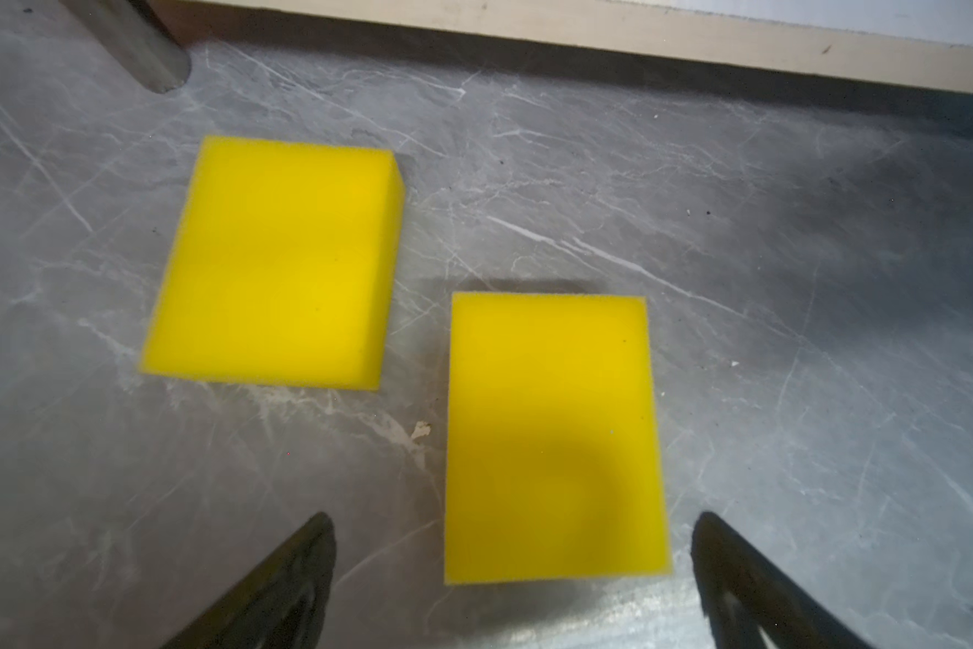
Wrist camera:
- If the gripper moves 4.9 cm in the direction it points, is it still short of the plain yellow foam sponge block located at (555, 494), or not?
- no
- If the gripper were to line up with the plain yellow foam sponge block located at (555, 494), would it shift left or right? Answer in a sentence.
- To bring the tool in line with the plain yellow foam sponge block located at (555, 494), nudge it right.
